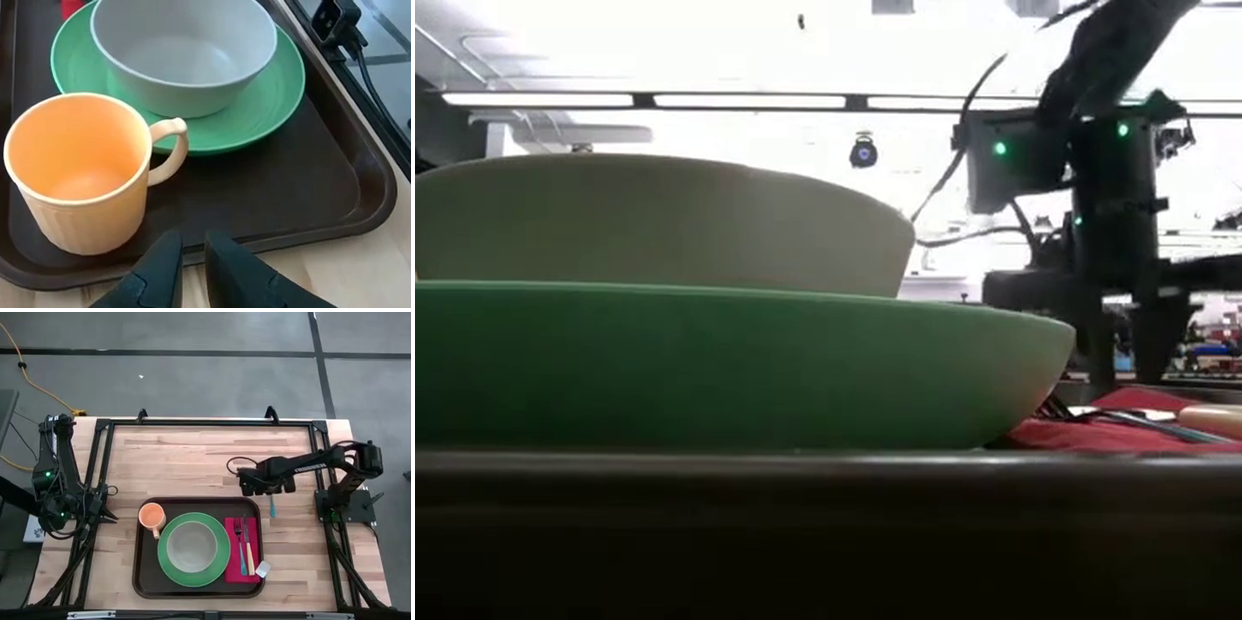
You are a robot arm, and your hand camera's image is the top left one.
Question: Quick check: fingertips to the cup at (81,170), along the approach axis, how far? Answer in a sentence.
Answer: Along the gripper's pointing direction, the cup at (81,170) lies ahead of the fingertips by 15.3cm.

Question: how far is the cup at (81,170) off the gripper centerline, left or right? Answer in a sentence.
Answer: The lateral offset of the cup at (81,170) from the gripper fingertips is 7.7cm left.

